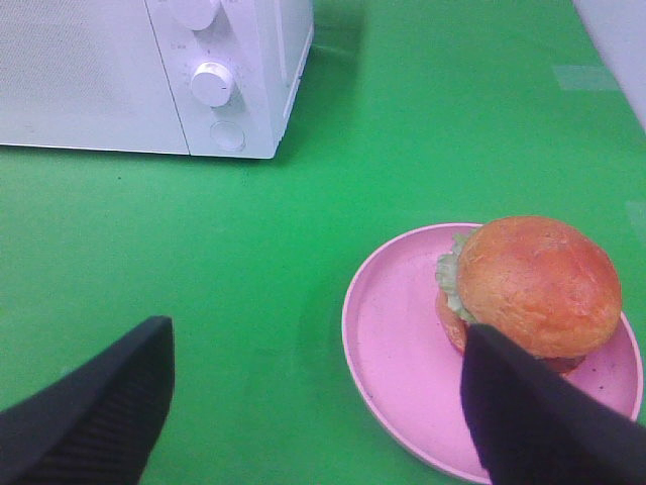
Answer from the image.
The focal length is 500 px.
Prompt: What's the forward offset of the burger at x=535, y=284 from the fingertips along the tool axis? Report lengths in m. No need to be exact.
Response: 0.17

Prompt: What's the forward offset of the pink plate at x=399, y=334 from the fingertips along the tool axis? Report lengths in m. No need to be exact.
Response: 0.24

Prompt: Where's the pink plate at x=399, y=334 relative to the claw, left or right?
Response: right

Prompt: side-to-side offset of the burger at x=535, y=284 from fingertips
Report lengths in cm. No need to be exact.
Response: right by 13

